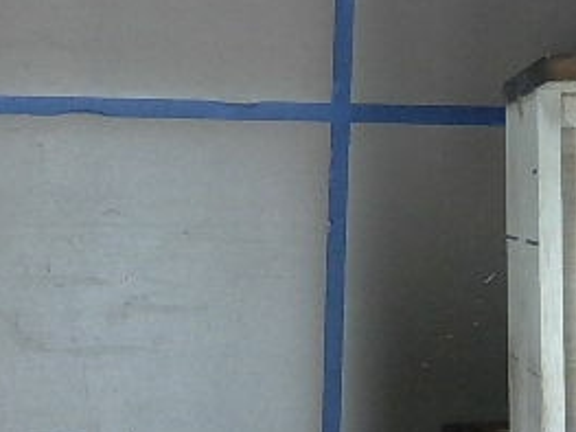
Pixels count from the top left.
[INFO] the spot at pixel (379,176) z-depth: 531 mm
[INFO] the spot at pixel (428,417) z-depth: 546 mm
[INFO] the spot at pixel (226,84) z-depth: 527 mm
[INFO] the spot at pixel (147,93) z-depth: 529 mm
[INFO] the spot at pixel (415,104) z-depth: 526 mm
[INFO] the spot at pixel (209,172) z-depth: 533 mm
